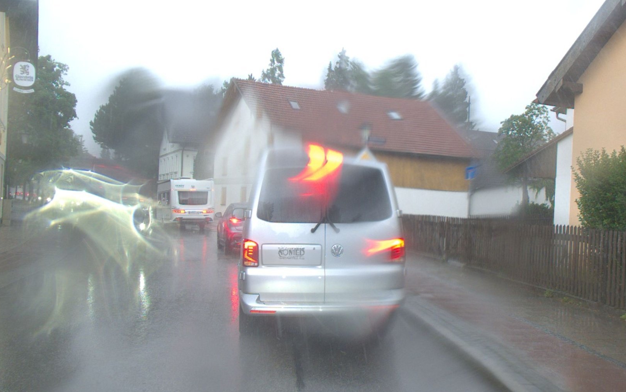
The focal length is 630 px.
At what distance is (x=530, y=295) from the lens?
10.4m

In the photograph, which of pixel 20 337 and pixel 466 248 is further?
pixel 466 248

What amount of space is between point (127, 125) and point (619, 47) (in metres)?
72.4

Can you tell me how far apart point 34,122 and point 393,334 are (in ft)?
104

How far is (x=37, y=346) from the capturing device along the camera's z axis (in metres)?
6.78

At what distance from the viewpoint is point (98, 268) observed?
61.0ft

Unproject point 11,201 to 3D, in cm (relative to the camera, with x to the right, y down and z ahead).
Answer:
(-1381, 25, 2924)

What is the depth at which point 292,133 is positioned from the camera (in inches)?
1525

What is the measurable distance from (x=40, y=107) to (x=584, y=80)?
2845cm

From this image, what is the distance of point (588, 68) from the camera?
45.9 ft

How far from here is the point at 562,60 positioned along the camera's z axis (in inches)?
538

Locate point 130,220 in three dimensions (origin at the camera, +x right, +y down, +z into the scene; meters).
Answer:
(-5.49, 0.72, 19.08)

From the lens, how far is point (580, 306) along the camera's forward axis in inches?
352

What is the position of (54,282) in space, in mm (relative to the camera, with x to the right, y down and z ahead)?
(-5092, 1634, 12542)

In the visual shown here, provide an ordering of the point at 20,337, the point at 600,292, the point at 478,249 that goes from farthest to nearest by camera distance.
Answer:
the point at 478,249, the point at 600,292, the point at 20,337

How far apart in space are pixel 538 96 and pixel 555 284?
5.92 m

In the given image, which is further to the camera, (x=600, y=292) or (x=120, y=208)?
(x=120, y=208)

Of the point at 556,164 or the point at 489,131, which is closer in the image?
the point at 556,164

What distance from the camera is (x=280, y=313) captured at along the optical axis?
6.55 m

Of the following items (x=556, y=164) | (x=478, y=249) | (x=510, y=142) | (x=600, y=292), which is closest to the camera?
(x=600, y=292)

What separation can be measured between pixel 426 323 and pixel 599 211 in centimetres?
396

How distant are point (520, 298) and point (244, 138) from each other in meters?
35.5

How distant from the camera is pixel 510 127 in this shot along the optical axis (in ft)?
109
